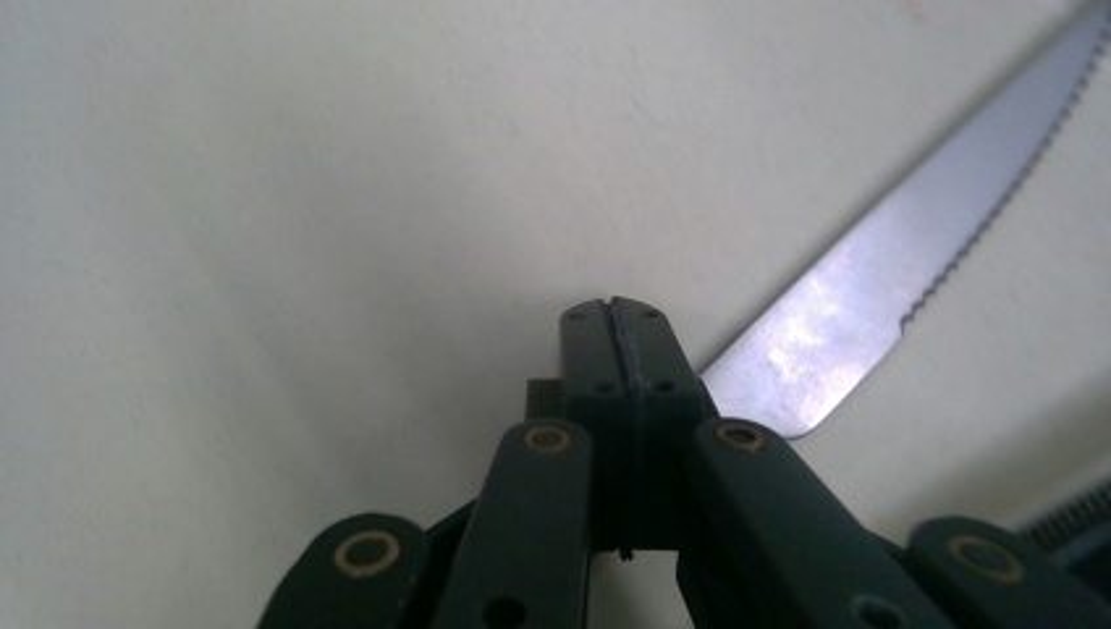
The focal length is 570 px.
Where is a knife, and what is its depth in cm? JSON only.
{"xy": [803, 355], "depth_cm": 10.9}
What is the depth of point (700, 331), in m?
0.112
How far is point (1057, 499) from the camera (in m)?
0.101
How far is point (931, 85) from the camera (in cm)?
10.9
